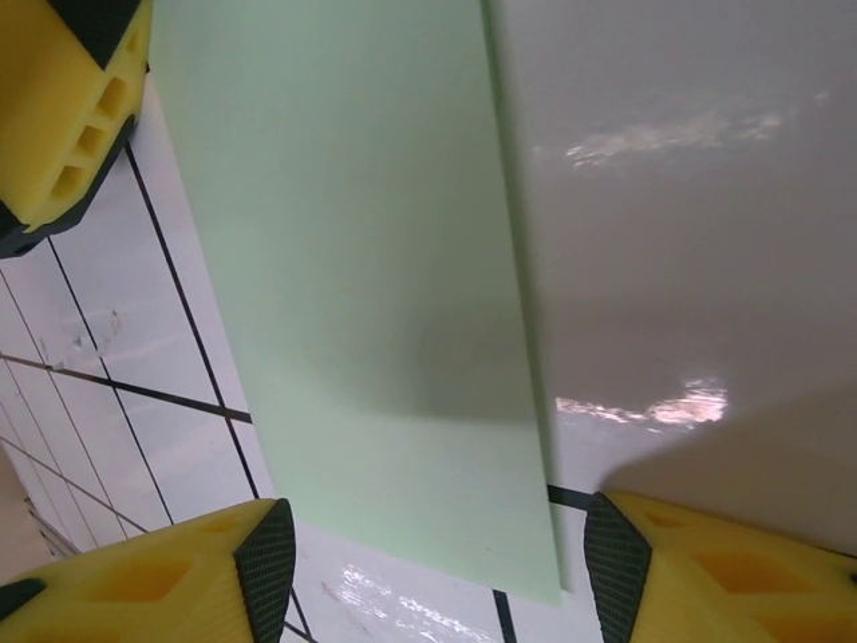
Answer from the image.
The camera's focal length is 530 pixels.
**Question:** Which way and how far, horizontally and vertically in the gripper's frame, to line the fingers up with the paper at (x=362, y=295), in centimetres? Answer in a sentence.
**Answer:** It's 1.6 cm to the left and 2.9 cm up in the gripper's frame.

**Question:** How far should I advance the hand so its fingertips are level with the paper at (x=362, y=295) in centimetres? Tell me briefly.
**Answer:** Approximately 3.4 cm.

